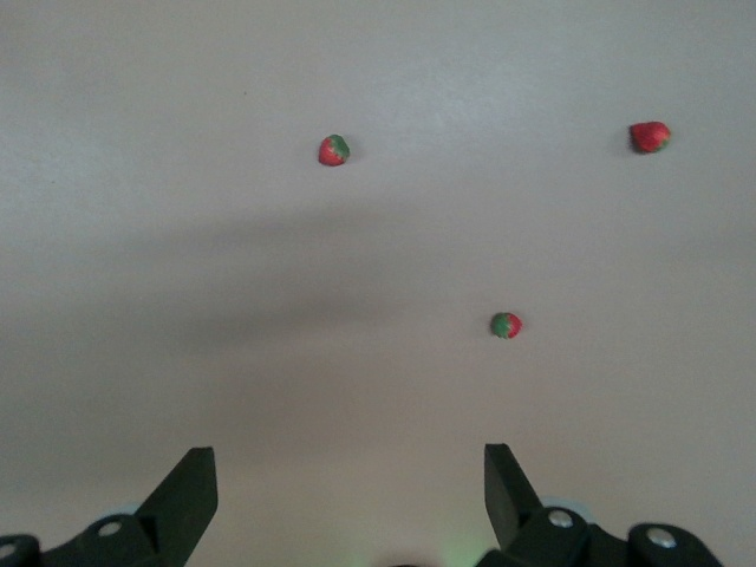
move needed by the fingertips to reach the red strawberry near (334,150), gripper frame left by 35 mm, then up by 165 mm, then forward by 344 mm
